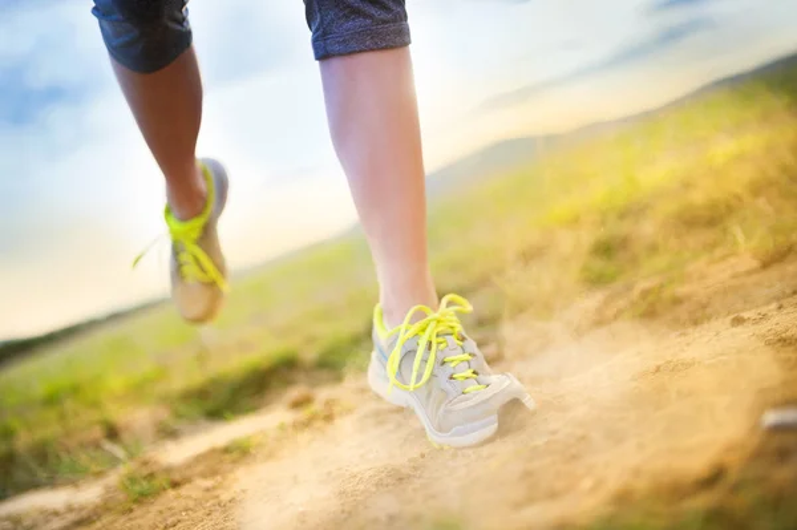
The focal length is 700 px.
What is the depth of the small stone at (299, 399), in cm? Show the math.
Endpoints: (287, 406), (313, 391)
True size ≈ 7.9 cm
Size in the image = √((313 − 287)² + (406 − 391)²) = 30 px
Distance = focal length × true size / size in the image = 700 × 7.9 / 30 = 184.3 cm
